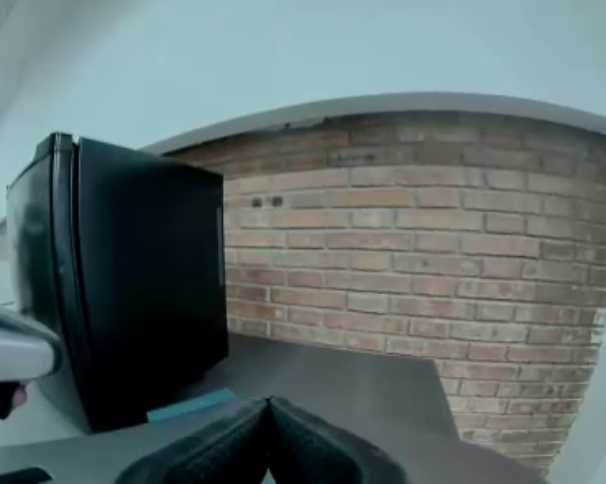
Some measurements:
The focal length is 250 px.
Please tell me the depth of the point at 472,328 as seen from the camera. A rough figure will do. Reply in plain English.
The estimated depth of the point at 472,328 from the camera is 24 inches.
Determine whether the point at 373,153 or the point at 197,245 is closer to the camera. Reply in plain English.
From the camera's viewpoint, the closer of the point at 373,153 and the point at 197,245 is the point at 197,245.
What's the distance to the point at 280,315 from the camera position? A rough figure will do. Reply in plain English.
Relative to the camera, the point at 280,315 sits at a depth of 30 inches.
